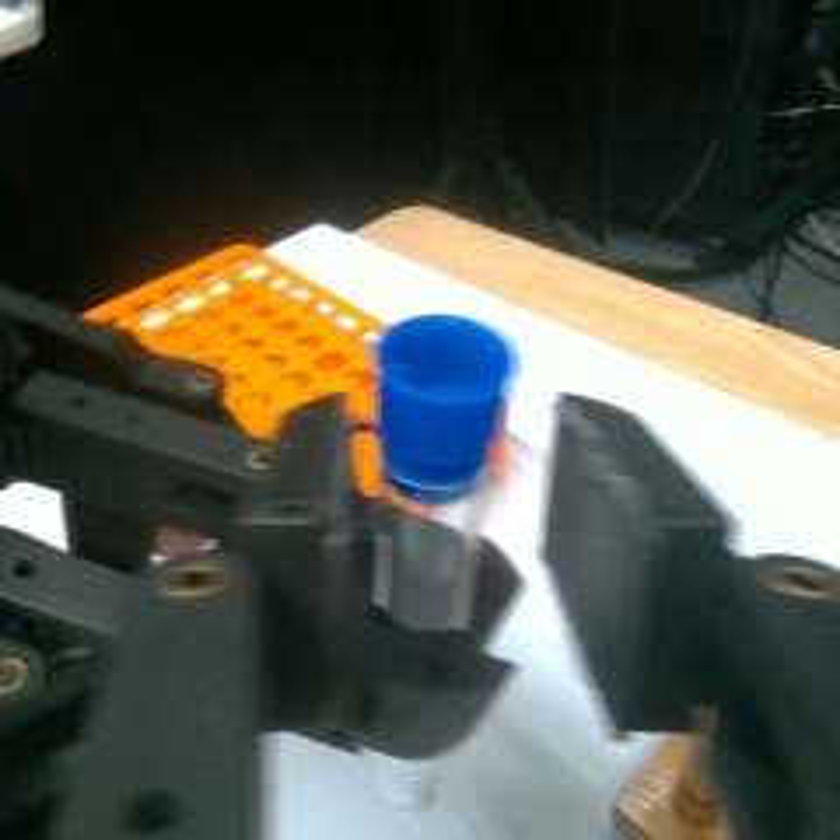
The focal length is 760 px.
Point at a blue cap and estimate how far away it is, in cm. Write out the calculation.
Pixel: (442, 355)
Opposite edges: (379, 409), (502, 409)
Span in pixels = 502 − 379 = 123 px
Physical span ≈ 1.1 cm
Depth = focal length × physical span ÷ span in pixels = 760 × 1.1 ÷ 123 = 6.8 cm
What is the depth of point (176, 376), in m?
0.136
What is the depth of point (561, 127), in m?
1.475
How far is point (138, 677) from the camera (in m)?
0.073
